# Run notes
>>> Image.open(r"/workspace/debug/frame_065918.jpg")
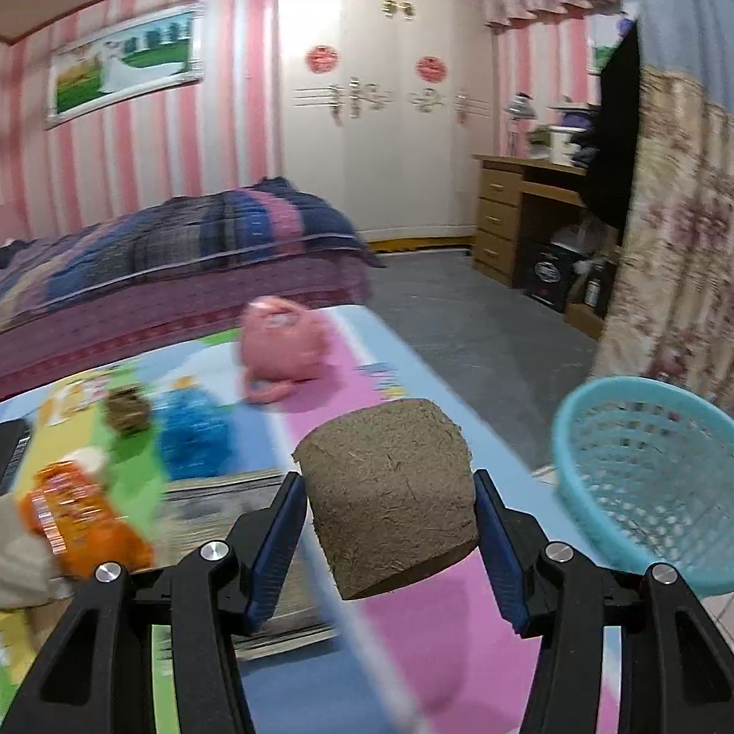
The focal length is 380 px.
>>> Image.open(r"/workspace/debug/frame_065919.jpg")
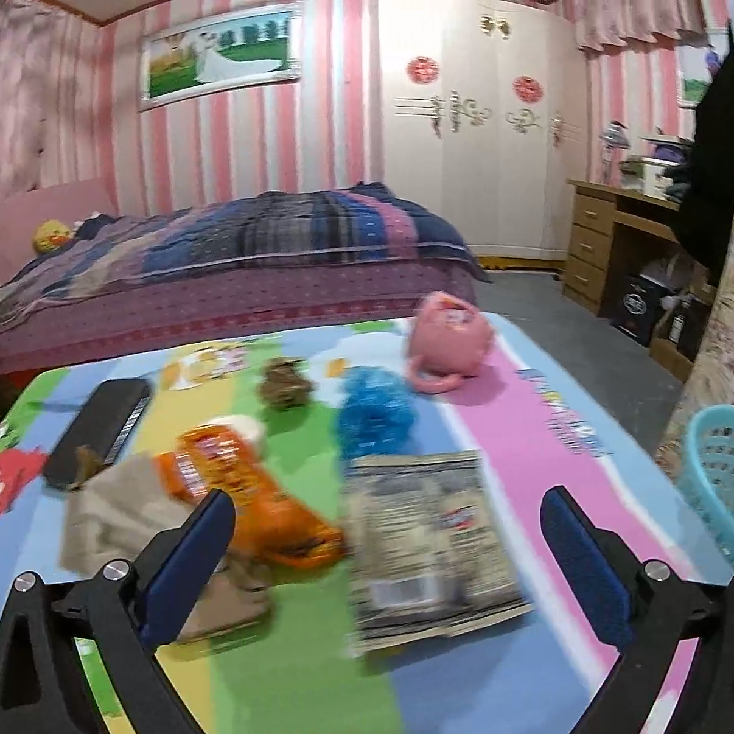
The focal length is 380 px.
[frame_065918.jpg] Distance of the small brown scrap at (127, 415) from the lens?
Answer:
Along the camera's viewing axis, the small brown scrap at (127, 415) is 27.9 cm out.
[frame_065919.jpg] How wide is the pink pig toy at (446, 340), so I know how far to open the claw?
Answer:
The width across the pink pig toy at (446, 340) works out to 8.0 cm.
